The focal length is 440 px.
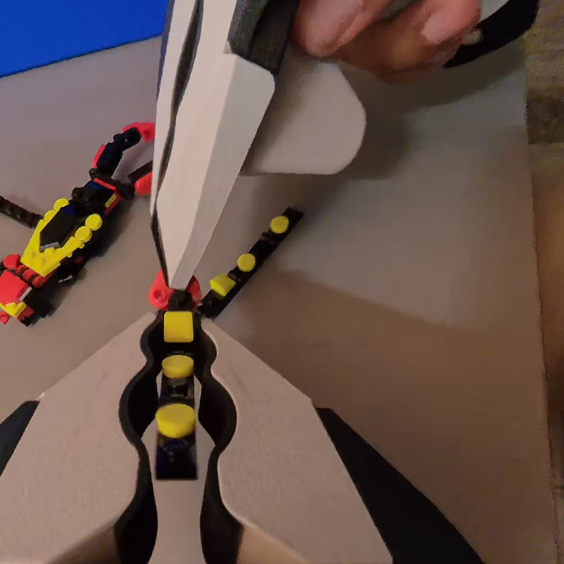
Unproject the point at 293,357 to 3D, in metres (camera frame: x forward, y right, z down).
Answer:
(0.187, 0.003, 0.034)

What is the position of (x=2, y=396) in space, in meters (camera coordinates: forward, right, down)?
(0.183, -0.134, 0.055)

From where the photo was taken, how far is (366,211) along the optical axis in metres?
0.22

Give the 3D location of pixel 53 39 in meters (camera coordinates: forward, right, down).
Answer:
(0.300, -0.154, -0.155)

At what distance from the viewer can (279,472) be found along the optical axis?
0.08m

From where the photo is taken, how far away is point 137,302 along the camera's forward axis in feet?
0.68

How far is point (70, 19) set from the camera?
0.957 ft

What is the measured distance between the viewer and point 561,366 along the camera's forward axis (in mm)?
222

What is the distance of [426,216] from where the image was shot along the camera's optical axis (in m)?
0.22

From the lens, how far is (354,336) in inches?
7.50

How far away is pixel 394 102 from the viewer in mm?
258

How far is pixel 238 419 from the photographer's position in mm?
88
